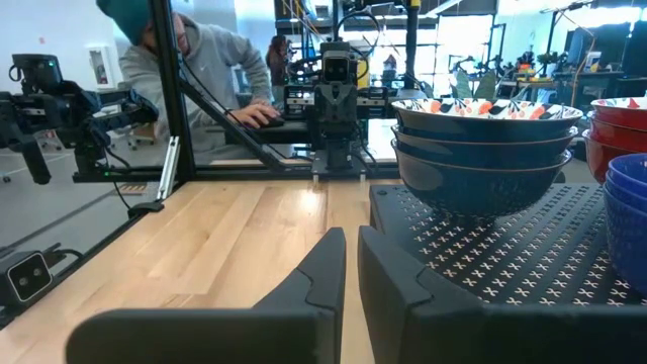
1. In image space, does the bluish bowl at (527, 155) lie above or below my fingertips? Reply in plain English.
In the image, the bluish bowl at (527, 155) is above the fingertips.
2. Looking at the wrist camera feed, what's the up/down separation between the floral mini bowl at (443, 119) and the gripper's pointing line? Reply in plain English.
Around 0.8 in up, I think.
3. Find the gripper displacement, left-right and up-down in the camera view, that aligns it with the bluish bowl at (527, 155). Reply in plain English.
The move is 4.4 in right and 0.1 in up.
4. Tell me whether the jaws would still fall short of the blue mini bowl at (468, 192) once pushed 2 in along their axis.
Yes
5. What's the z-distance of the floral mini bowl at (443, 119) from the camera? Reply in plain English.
That's 8.1 in.
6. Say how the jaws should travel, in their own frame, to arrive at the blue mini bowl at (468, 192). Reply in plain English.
In the end effector's own frame, reaching the blue mini bowl at (468, 192) takes a move of 3.3 in right, 0.9 in down and 3.9 in forward.
